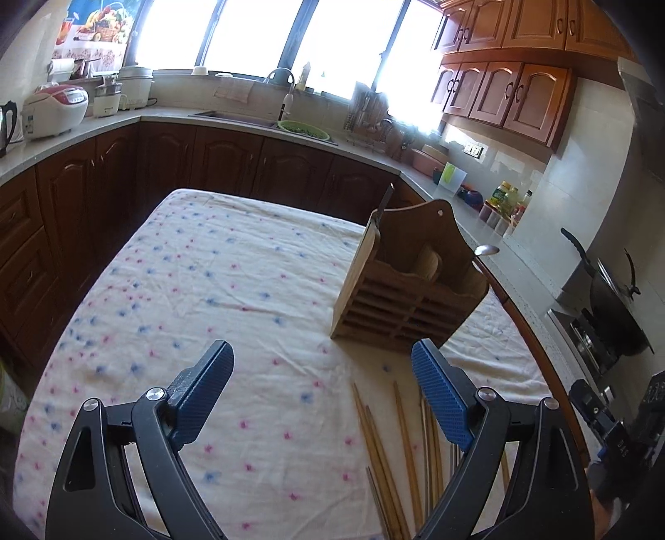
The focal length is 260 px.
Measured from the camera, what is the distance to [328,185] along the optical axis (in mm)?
1235

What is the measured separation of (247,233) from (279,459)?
1.123 feet

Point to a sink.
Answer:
(249, 119)

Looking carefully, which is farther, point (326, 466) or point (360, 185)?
point (360, 185)

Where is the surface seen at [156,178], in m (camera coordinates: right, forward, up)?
(-0.870, 1.099, 0.501)

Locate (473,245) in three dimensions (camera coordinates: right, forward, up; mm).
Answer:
(461, 671, 82)

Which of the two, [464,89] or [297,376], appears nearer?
[297,376]

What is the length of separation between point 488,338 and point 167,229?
0.591 meters

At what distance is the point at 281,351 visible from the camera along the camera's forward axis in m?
0.261

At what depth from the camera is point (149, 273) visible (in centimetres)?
27.6

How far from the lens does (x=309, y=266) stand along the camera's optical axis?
397 mm

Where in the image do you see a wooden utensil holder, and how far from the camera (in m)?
[410,287], 0.246 m

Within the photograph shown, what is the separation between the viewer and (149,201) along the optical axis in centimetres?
115.8

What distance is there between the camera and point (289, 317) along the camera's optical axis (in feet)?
0.992

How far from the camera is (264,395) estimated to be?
0.707ft

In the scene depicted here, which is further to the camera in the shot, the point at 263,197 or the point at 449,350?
the point at 263,197

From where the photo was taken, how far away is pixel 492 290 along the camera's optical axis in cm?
56.6

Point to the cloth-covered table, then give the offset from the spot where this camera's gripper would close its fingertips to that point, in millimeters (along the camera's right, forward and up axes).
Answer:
(208, 270), offset (-148, 188, 38)

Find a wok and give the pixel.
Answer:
[615,308]

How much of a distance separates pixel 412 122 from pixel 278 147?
107.0cm

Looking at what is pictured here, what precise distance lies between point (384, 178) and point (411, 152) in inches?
20.51
